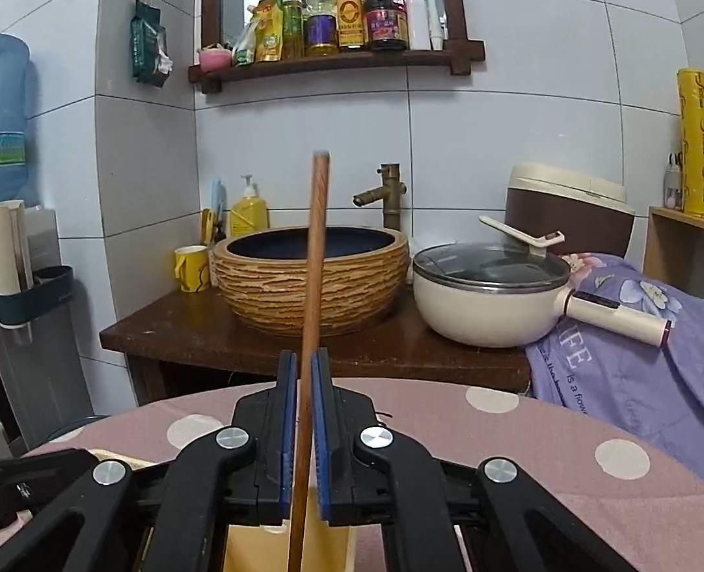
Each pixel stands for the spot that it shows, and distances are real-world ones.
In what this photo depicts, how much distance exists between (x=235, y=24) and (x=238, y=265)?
2.506 feet

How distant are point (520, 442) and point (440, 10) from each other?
946mm

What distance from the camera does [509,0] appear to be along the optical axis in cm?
77.7

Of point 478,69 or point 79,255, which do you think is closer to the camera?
point 79,255

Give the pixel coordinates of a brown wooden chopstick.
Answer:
[310, 315]

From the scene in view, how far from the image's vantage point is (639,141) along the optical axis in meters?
0.826

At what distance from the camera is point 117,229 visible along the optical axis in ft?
2.400

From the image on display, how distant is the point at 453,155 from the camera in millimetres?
929

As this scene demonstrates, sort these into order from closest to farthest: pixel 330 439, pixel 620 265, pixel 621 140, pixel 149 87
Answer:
1. pixel 330 439
2. pixel 620 265
3. pixel 149 87
4. pixel 621 140

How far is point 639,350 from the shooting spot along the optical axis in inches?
18.95

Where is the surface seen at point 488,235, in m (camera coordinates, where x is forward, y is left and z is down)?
(0.971, -0.350, -0.124)

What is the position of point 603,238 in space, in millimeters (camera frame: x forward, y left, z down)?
(698, -519, -86)

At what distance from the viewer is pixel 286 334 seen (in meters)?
0.678

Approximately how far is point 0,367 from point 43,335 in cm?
14.1

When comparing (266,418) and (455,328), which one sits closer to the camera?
(266,418)

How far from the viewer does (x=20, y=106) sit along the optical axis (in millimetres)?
576

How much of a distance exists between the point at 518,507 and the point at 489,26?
1066 millimetres

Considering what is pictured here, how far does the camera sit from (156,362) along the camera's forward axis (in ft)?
2.302
